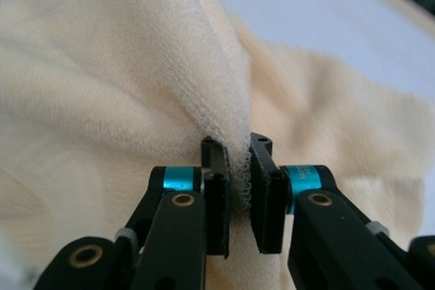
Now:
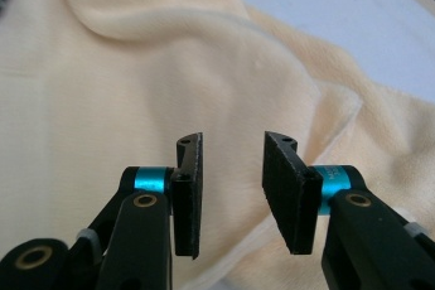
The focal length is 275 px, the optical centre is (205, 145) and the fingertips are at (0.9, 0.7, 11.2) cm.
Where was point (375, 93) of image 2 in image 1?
[270, 56]
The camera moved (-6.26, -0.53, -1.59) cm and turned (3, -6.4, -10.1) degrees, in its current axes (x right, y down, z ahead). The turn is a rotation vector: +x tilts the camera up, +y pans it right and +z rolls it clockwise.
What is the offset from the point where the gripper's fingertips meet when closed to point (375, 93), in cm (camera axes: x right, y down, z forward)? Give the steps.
Match in image 1: (270, 56)
Lens distortion: small
Corrected for the turn = (270, 56) rotated by (-3, 6.4, 10.1) degrees = (316, 84)
Parallax in x = 316 - 375 = -59 px
Pixels from centre = 316 - 205 = 111 px
Depth = (focal length * move right - pixels from centre * move ahead) / parallax = (275 * (-6.26) - 111 * (-1.59)) / (-59) = (-1721.5 - (-176.49)) / (-59) = -1545.01 / (-59) = 26.2 cm
Right of the camera ≈ 16.4 cm
Down from the camera ≈ -5.0 cm
Offset = (right, down, depth) - fingertips = (16.4, -5.0, 26.2) - (0.9, 0.7, 11.2) = (15.5, -5.7, 15.0) cm
Between the fingers? no
